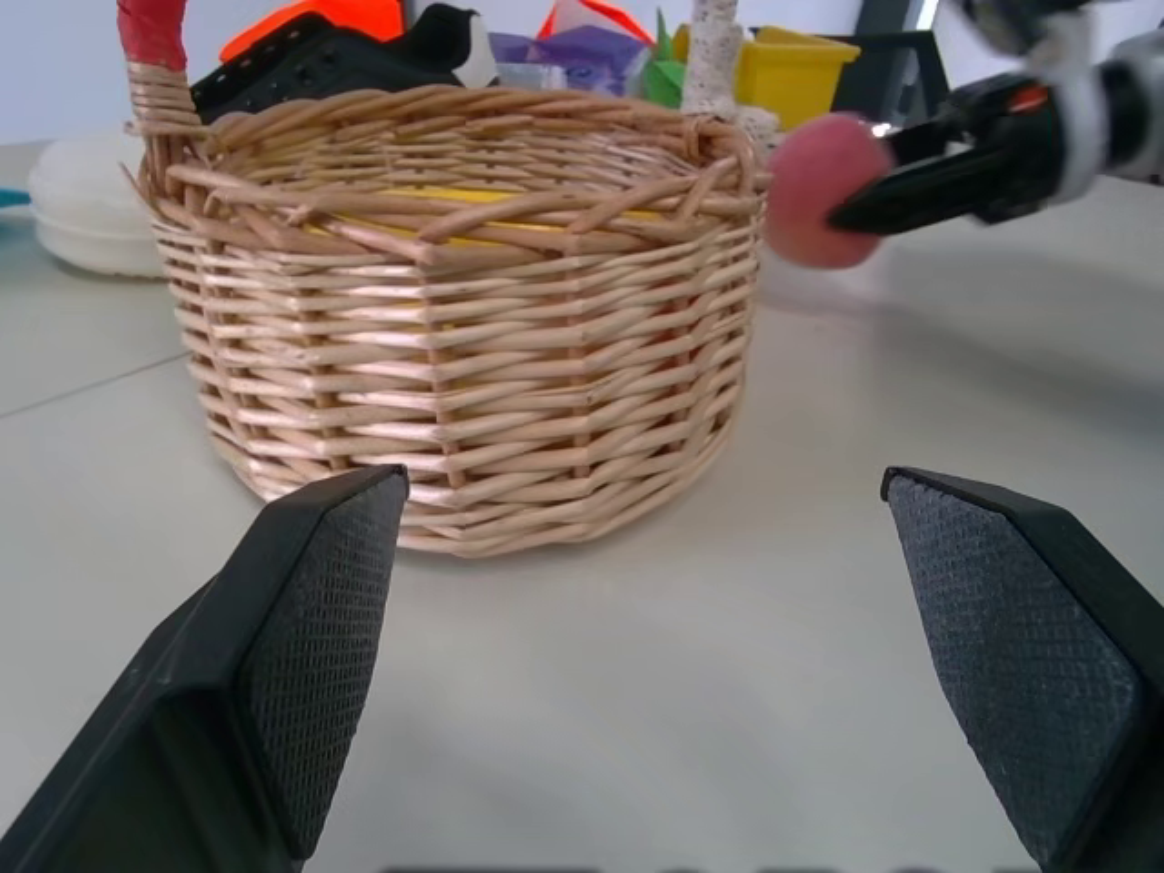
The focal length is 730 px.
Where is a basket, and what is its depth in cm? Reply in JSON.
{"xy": [486, 290], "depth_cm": 17.1}
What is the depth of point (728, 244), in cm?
20.0
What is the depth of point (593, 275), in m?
0.177
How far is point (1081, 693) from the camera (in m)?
0.064
